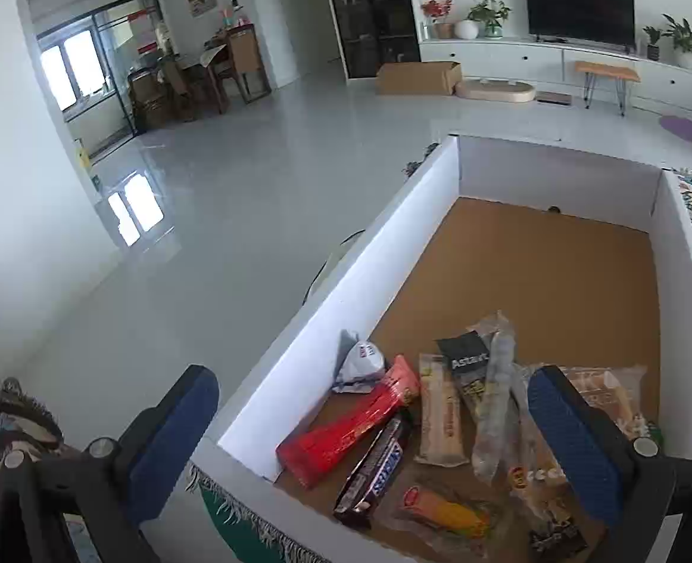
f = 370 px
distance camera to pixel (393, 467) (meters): 0.255
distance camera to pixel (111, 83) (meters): 3.403
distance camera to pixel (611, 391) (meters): 0.195
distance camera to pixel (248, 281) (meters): 1.376
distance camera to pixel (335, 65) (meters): 3.780
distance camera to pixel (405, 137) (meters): 1.988
